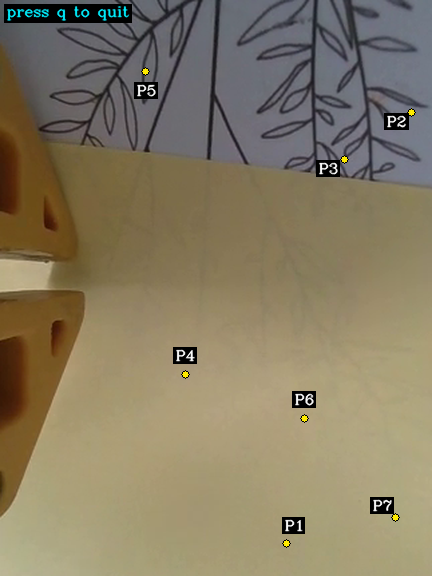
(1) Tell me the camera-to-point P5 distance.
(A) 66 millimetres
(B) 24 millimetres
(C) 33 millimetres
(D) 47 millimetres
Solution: (A)
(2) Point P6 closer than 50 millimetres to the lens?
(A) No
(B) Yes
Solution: (A)
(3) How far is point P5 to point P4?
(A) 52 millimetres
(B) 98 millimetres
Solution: (A)
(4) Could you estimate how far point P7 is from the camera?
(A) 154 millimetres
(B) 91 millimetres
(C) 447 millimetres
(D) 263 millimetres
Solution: (B)
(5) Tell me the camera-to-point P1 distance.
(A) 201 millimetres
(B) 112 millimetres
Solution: (B)
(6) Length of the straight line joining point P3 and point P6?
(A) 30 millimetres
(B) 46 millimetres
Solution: (B)
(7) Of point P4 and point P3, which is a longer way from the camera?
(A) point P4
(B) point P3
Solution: (A)
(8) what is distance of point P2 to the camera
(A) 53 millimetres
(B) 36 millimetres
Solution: (A)
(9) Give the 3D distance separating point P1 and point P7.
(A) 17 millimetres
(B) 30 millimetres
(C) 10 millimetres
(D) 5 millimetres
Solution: (B)
